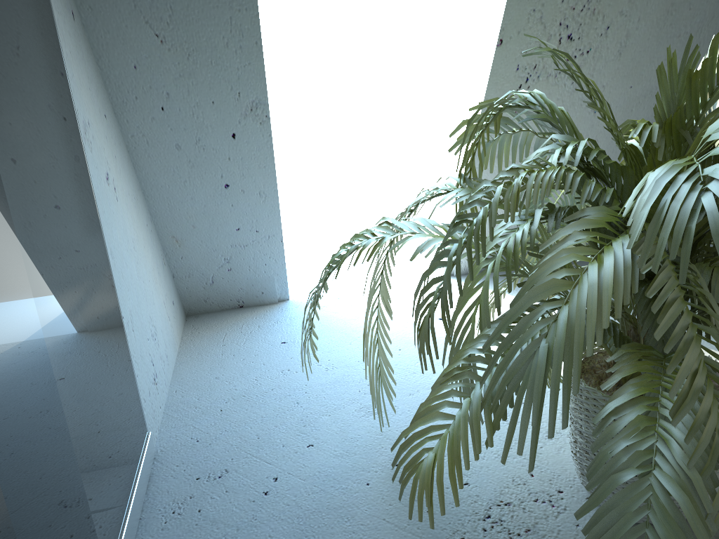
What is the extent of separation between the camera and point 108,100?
1.65 meters

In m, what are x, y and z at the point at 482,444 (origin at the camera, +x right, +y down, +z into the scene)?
(0.29, 0.41, 1.46)

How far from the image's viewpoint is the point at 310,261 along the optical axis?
290cm

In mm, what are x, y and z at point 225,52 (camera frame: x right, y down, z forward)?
(-350, -568, 1628)

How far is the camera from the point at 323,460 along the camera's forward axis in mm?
1462

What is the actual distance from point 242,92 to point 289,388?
0.86 meters

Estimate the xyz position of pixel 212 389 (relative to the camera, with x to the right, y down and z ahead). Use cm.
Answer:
(-44, 36, 187)

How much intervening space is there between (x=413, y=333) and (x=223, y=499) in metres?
0.95

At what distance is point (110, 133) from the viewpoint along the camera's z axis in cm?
162

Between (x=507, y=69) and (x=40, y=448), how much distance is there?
1.58 metres

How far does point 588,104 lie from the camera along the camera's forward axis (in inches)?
39.9

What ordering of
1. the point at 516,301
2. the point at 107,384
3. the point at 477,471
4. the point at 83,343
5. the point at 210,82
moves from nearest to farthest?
the point at 516,301, the point at 83,343, the point at 107,384, the point at 477,471, the point at 210,82

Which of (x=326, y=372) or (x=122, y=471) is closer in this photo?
(x=122, y=471)

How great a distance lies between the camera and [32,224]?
0.97m

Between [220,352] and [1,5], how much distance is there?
1.35 m

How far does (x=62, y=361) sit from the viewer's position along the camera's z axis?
1009 mm

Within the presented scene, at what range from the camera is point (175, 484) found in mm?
1430

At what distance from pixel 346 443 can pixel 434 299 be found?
29.1 inches

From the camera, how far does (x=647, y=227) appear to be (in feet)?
2.81

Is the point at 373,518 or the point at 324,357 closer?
the point at 373,518

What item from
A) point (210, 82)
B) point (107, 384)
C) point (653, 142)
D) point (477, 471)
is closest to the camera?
point (653, 142)

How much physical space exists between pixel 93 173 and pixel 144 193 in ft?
1.89

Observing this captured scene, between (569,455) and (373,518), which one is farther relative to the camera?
(569,455)
